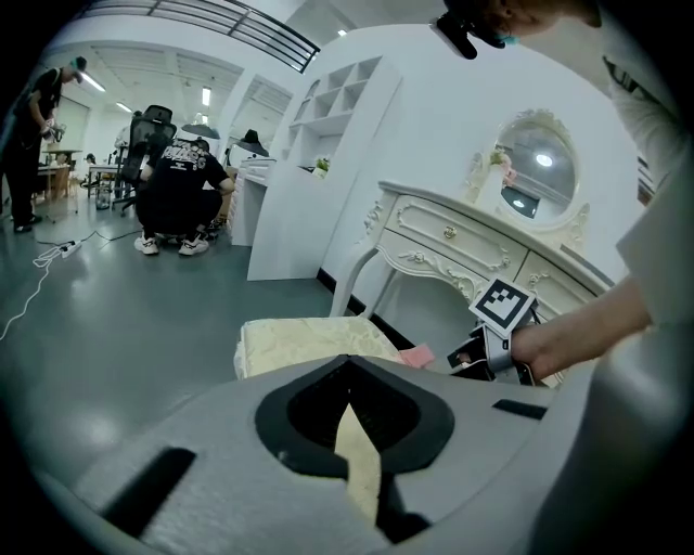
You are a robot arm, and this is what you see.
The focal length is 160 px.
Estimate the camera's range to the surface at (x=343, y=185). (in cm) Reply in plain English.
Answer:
Its depth is about 108.0 centimetres.
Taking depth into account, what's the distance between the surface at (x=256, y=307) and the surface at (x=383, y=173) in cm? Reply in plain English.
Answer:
Best guess: 112.8 centimetres.
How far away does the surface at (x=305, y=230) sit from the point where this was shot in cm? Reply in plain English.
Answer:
Estimated at 108.2 centimetres.
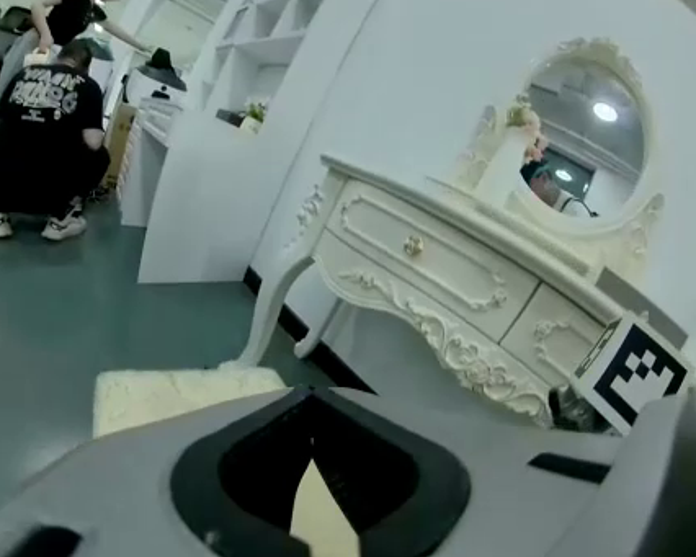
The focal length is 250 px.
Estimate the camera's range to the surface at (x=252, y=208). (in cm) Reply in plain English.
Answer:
Its depth is about 110.3 centimetres.
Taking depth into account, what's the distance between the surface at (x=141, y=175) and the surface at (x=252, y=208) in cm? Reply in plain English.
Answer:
Best guess: 72.7 centimetres.
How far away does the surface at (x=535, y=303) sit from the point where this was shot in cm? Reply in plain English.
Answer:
Estimated at 35.3 centimetres.
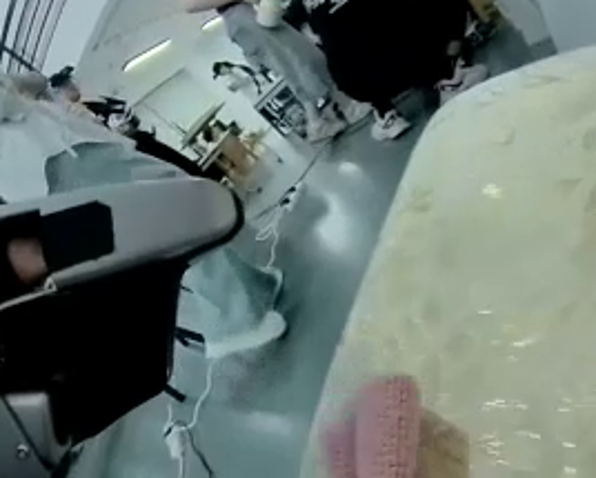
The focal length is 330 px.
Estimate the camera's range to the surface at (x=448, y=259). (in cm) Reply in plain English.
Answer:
Its depth is about 14.2 centimetres.
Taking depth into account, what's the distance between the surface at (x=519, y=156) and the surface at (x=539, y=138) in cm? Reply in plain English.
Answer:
Best guess: 1.5 centimetres.
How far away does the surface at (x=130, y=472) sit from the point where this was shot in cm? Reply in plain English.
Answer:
Estimated at 149.4 centimetres.
